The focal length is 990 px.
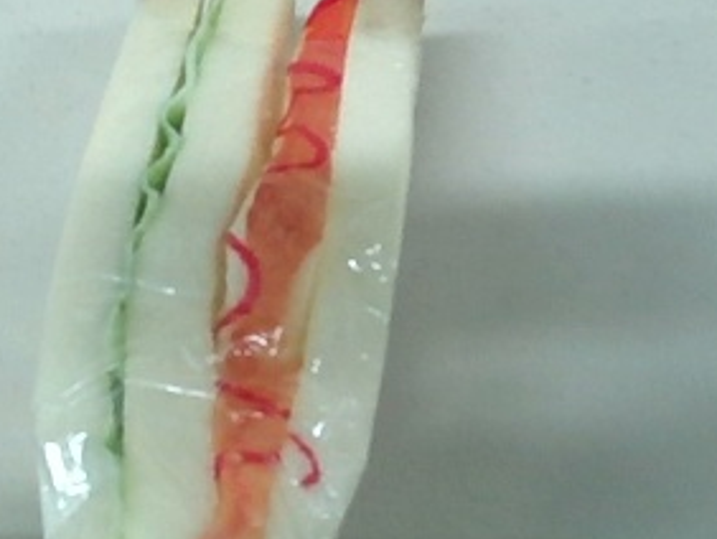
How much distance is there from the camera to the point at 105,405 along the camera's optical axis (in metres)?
0.12

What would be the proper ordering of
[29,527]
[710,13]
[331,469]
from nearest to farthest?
[331,469]
[710,13]
[29,527]

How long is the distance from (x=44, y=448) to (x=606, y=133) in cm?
14.4

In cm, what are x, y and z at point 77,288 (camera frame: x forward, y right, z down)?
(12.1, -3.5, 0.2)

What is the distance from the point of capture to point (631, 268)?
8.77 inches

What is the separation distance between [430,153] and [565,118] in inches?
1.16

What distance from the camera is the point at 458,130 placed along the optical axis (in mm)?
214

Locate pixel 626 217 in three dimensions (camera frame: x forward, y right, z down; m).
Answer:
(0.220, 0.058, -0.011)

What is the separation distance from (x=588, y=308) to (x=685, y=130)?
0.142ft

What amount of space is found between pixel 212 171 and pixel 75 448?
0.129ft

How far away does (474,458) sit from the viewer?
232 mm

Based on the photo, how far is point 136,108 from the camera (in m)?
0.14

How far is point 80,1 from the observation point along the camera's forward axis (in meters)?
0.21

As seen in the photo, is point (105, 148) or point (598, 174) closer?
point (105, 148)

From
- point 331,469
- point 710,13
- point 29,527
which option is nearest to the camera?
point 331,469

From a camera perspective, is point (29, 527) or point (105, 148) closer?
point (105, 148)

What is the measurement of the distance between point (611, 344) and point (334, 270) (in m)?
0.12

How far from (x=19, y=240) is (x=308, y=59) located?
107 millimetres

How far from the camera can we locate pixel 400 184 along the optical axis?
0.423 ft

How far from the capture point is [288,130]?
13.2cm

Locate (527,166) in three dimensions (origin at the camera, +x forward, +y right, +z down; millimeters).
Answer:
(217, 36, -22)

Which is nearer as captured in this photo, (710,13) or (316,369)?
(316,369)

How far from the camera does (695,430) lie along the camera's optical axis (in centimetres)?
23.2
